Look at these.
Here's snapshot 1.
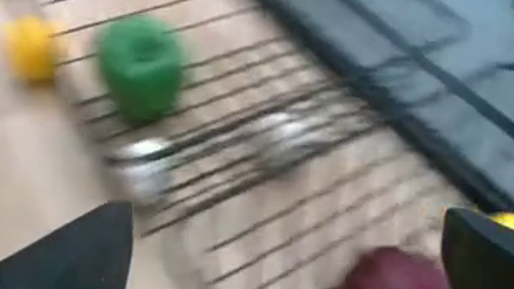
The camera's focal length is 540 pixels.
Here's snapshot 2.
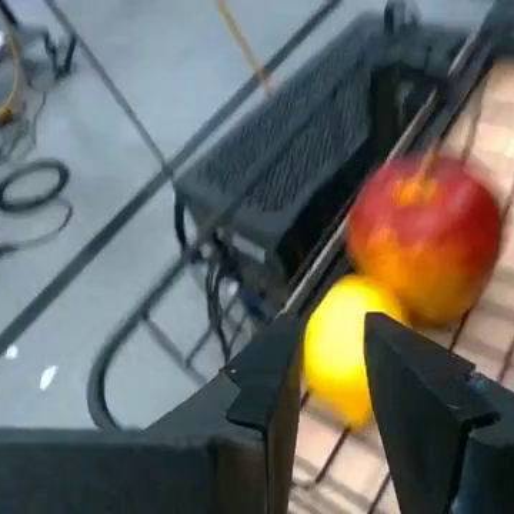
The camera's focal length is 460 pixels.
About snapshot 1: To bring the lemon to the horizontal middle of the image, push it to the right.
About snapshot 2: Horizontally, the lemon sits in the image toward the right.
